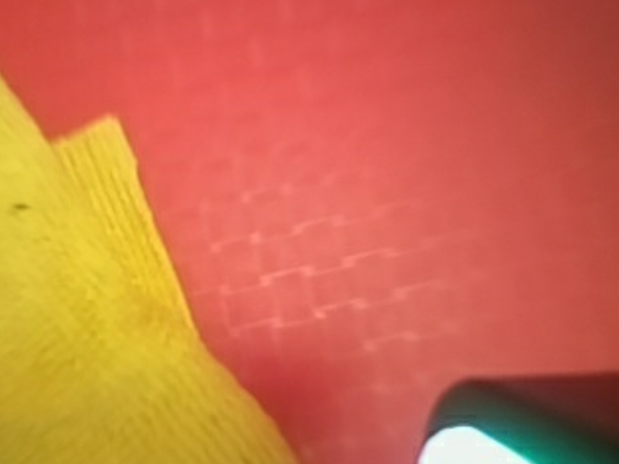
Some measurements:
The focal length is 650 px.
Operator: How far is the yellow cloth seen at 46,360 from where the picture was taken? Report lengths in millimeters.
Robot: 95 millimeters.
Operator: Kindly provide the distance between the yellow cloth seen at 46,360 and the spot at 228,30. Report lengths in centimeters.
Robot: 7.4 centimeters.
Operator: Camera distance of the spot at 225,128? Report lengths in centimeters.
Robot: 12.6 centimeters.
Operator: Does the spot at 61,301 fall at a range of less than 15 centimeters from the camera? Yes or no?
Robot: Yes.
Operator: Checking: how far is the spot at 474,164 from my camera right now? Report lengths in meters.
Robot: 0.137 meters.
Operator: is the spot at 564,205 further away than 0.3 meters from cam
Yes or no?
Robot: No.
